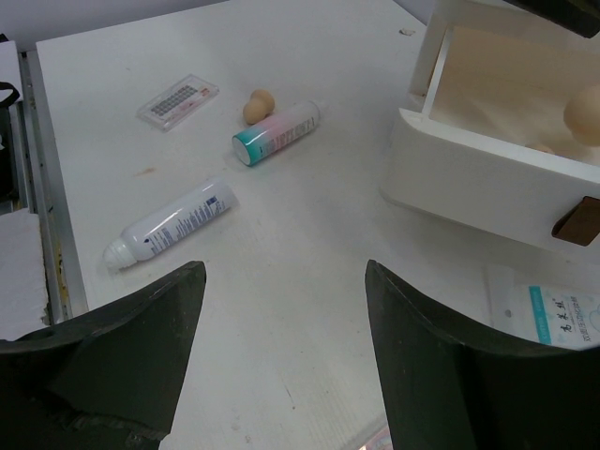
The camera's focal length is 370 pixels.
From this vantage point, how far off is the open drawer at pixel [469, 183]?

Around 0.25 metres.

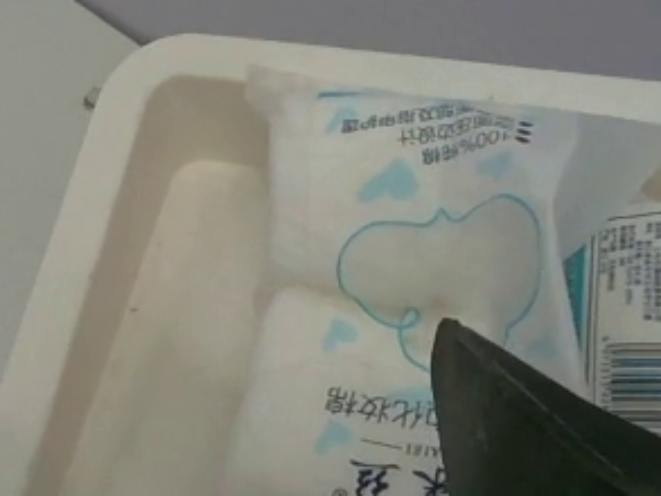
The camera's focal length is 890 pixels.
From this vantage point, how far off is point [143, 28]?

Around 0.62 metres.

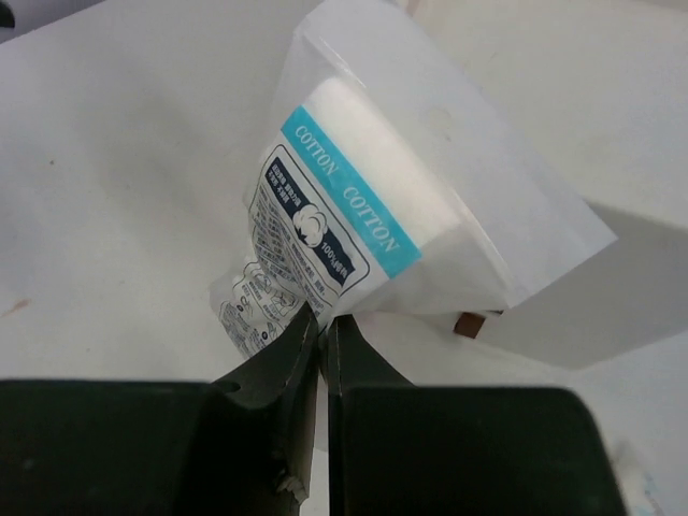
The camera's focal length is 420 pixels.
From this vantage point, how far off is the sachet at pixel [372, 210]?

Around 0.12 metres.

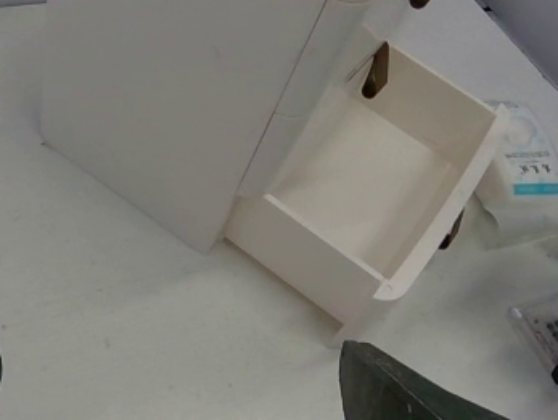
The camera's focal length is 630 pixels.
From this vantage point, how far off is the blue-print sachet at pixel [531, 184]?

Around 0.61 metres.

